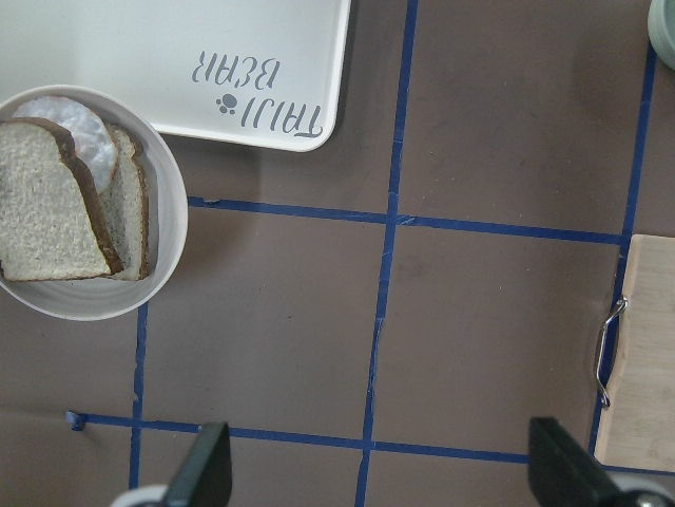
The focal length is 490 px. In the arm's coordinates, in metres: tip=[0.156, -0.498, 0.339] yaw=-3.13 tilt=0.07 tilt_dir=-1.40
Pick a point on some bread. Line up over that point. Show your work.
Bread: pixel (55, 238)
Spot straight below the gripper: (356, 297)
Error right in the picture ≈ -0.240 m
Error up in the picture ≈ 0.066 m
Picture right, in the arm's axes = (cos(yaw), sin(yaw)) = (cos(-3.13), sin(-3.13)) = (-1.000, -0.012)
Picture up, in the arm's axes = (-sin(yaw), cos(yaw)) = (0.012, -1.000)
Move = error right × picture right + error up × picture up = -0.240 × (-1.000, -0.012) + 0.066 × (0.012, -1.000) = (0.241, -0.063) m
New position = tip + move = (0.156, -0.498) + (0.241, -0.063) = (0.397, -0.561) m
Distance to move = √(0.241² + (-0.063)²) = 0.249 m
Lined up before the move (within 0.02 m)? 0.249 ≥ 0.02, so no
